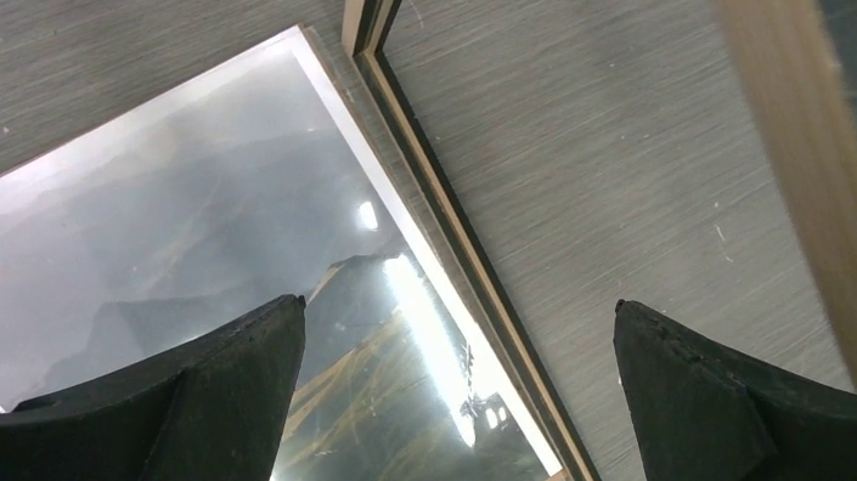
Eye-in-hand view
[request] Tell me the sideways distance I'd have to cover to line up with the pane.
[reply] 16 centimeters to the left
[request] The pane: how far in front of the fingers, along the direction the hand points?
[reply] 16 centimeters
